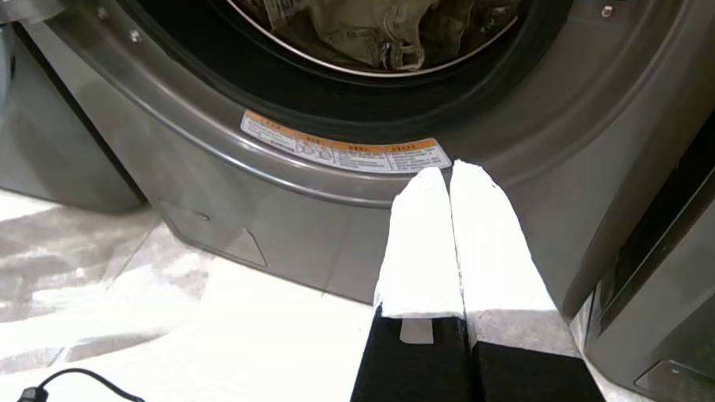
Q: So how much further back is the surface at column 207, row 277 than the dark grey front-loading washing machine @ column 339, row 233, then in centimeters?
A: 21.3 centimetres
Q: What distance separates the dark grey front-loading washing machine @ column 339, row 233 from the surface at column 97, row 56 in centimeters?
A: 32.4 centimetres
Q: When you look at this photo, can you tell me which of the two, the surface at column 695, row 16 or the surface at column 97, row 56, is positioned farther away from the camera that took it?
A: the surface at column 97, row 56
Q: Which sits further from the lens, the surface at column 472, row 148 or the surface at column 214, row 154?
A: the surface at column 214, row 154
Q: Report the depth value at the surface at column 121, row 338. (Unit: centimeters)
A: 81.5 centimetres
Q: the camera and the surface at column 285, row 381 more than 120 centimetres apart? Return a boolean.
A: false
